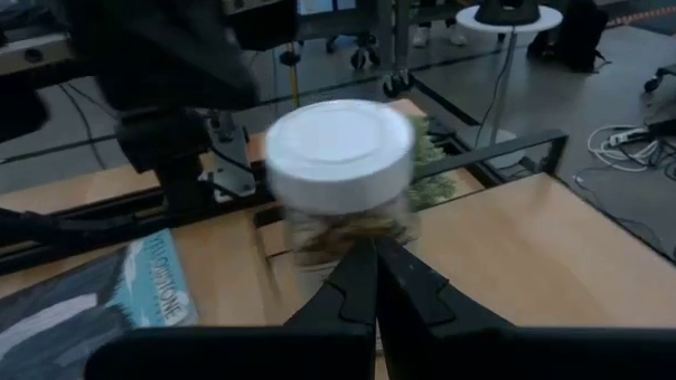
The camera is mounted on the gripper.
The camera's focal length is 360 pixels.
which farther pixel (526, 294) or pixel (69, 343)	pixel (69, 343)
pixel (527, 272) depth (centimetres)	19.0
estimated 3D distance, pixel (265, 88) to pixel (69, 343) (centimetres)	246.3
